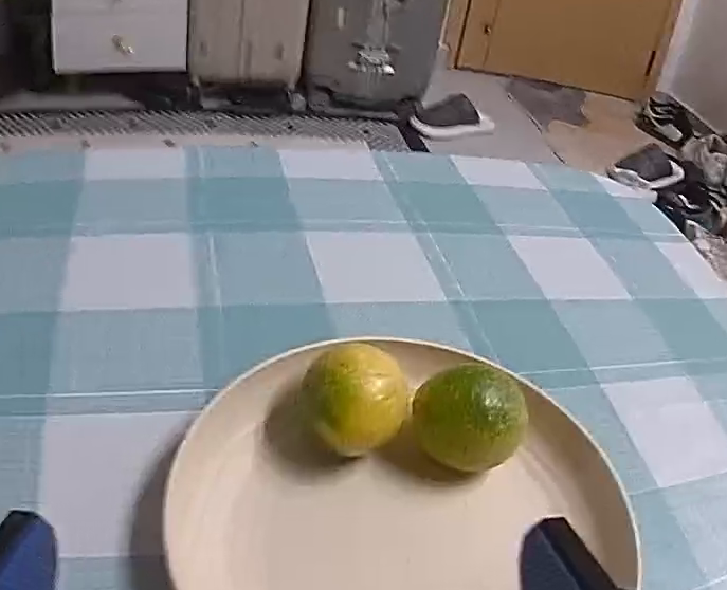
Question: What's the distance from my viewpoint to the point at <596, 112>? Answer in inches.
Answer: 95.7 in

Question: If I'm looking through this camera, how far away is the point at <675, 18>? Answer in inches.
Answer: 96.9 in

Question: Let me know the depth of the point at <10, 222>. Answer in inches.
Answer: 17.2 in

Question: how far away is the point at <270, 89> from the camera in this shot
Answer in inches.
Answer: 68.5 in

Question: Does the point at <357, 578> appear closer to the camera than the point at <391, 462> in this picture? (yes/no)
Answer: yes

